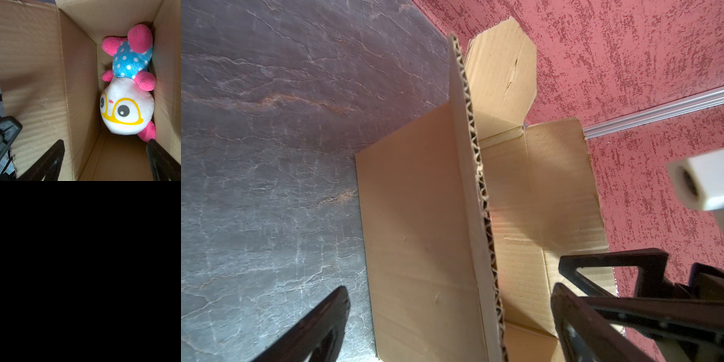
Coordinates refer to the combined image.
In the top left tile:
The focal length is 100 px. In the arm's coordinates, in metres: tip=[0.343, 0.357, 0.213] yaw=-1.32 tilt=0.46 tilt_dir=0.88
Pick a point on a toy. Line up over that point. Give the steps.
Toy: pixel (125, 112)
Spot straight below the gripper: (118, 111)
Error right in the image ≈ 0.014 m
Error up in the image ≈ -0.001 m
Image right, in the arm's axes = (cos(yaw), sin(yaw)) = (cos(-1.32), sin(-1.32)) = (0.248, -0.969)
Image up, in the arm's axes = (-sin(yaw), cos(yaw)) = (0.969, 0.248)
Move = error right · image right + error up · image up = 0.014 · (0.248, -0.969) + (-0.001) · (0.969, 0.248) = (0.003, -0.014) m
New position = tip + move = (0.343, 0.357) + (0.003, -0.014) = (0.346, 0.343) m
Length of the move = √(0.003² + (-0.014)²) = 0.014 m
Lined up before moving (within 0.02 m)? 0.014 < 0.02, so yes
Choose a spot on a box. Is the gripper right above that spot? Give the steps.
Box: pixel (39, 78)
Spot straight below the gripper: (118, 111)
Error right in the image ≈ -0.080 m
Error up in the image ≈ 0.059 m
Image right, in the arm's axes = (cos(yaw), sin(yaw)) = (cos(-1.32), sin(-1.32)) = (0.248, -0.969)
Image up, in the arm's axes = (-sin(yaw), cos(yaw)) = (0.969, 0.248)
Move = error right · image right + error up · image up = -0.080 · (0.248, -0.969) + 0.059 · (0.969, 0.248) = (0.037, 0.092) m
New position = tip + move = (0.343, 0.357) + (0.037, 0.092) = (0.380, 0.449) m
Length of the move = √(0.037² + 0.092²) = 0.099 m
Lined up (within 0.02 m)? 0.099 ≥ 0.02, so no
